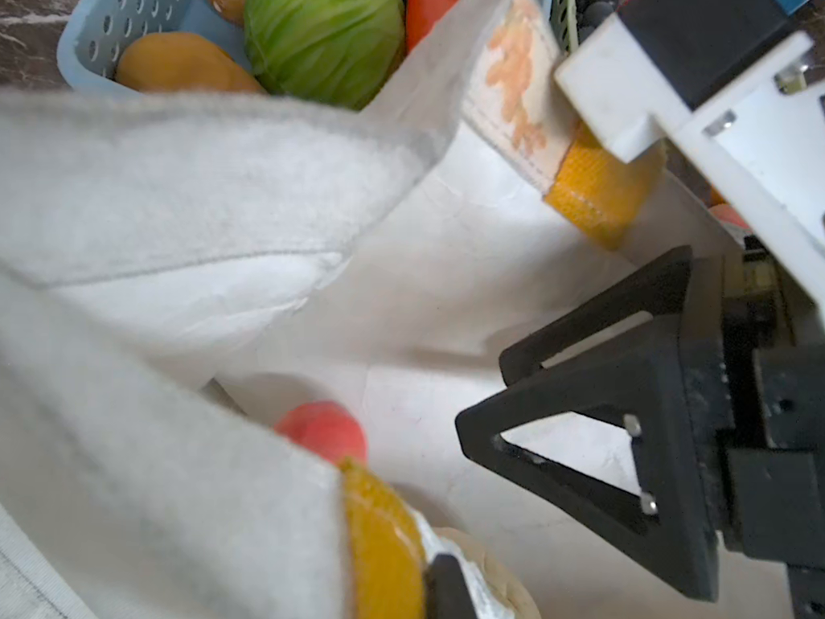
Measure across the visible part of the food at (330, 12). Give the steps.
Real span ≈ 7.8 cm
Edges: (247, 1), (403, 22)
Apparent span = √((403 - 247)² + (22 - 1)²) = 157 px
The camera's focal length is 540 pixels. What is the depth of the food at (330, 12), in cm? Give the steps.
Depth = focal length · real span / apparent span = 540 · 7.8 / 157 = 26.8 cm
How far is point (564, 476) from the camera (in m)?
0.164
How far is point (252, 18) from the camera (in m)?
0.267
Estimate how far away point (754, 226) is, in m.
0.126
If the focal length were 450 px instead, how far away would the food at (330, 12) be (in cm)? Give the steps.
Depth = focal length · real span / apparent span = 450 · 7.8 / 157 = 22.4 cm
